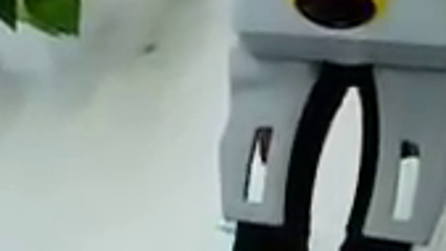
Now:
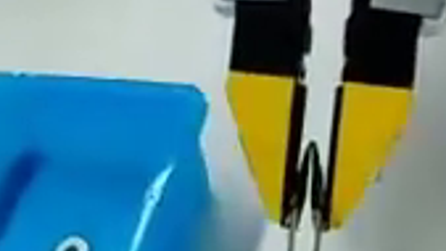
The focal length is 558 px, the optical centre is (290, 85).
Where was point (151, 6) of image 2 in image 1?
hidden
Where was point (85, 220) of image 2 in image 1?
out of view
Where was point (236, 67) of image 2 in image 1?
moved
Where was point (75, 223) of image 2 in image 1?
out of view
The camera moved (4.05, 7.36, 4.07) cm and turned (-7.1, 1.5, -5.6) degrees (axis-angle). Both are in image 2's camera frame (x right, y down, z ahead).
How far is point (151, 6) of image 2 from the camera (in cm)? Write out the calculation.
Same point in image 1: hidden, so can't triangulate
Depth ≈ 37.1 cm
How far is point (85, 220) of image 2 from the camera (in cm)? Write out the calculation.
Same point in image 1: out of view, so can't triangulate
Depth ≈ 23.3 cm
